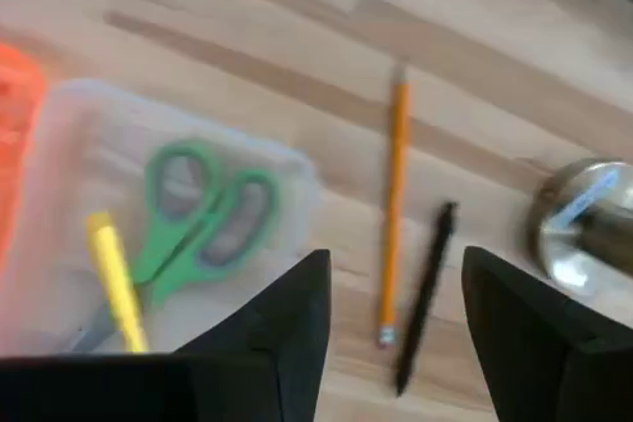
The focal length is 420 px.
If the robot picked up the yellow marker at (x=115, y=284), would it need to carry it left or right to reach the black pen at (x=426, y=296)? right
Which way across the photo must the yellow marker at (x=115, y=284) be dragged so that it reaches the orange pencil at (x=395, y=205)? Answer right or left. right
If the robot picked up the orange pencil at (x=395, y=205) and carried it over to the yellow marker at (x=115, y=284), would it move up or down in the image? down
Which way in the image should the gripper move, vertically, to close in on the black pen at (x=426, y=296)? Reply with up or down. down
